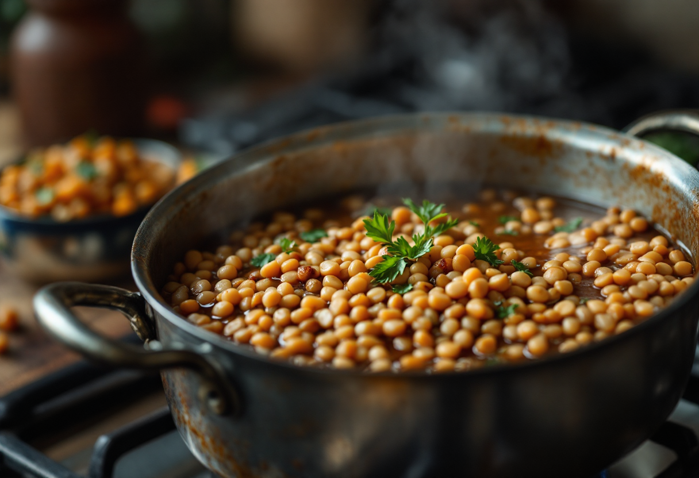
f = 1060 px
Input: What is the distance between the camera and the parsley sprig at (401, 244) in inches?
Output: 14.5
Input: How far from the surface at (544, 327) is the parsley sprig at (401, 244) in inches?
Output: 2.3
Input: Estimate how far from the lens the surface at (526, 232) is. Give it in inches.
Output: 16.5
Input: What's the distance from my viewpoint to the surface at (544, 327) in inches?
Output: 13.5
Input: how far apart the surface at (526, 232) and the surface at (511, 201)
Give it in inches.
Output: 1.2
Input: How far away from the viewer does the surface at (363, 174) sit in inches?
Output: 17.8
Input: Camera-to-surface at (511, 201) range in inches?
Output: 17.5
